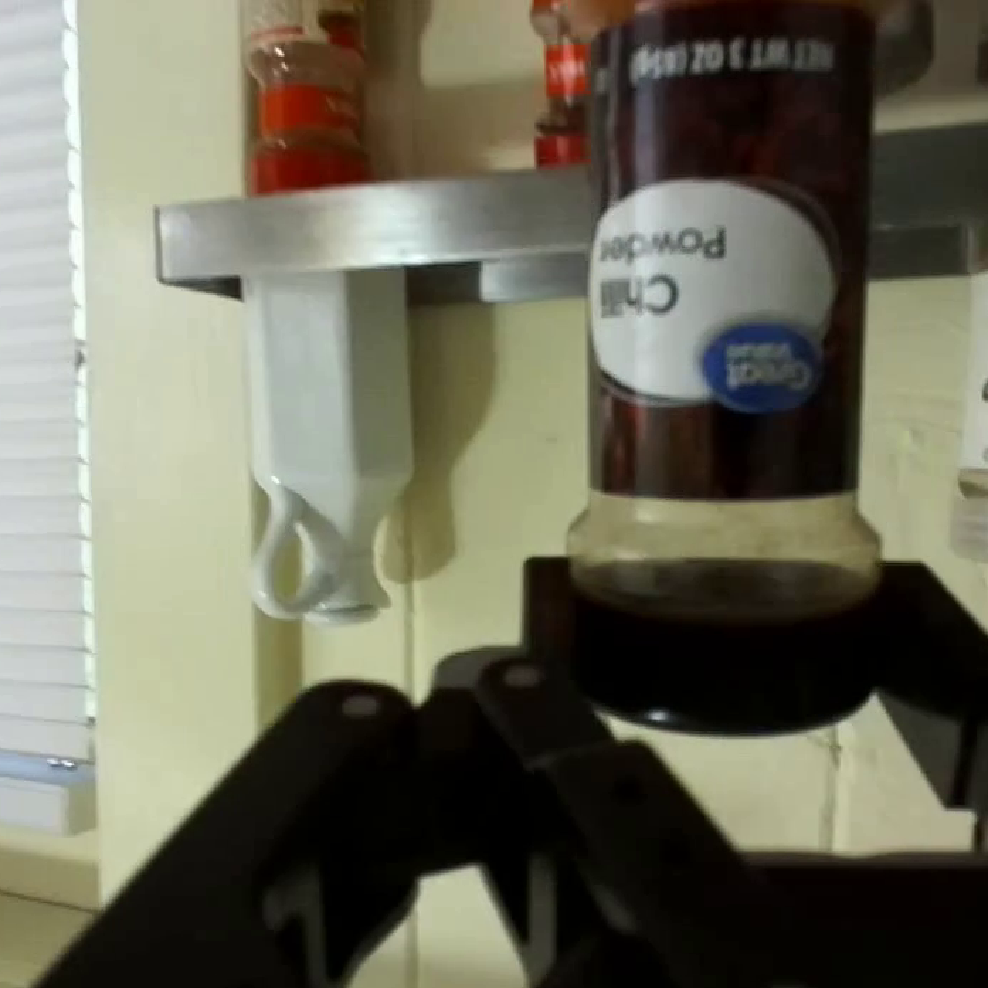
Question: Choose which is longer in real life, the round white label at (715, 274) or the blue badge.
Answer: The round white label

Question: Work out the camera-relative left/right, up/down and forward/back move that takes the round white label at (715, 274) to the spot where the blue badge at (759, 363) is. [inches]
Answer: 0.2 inches right, 0.5 inches down and 0.0 inches forward

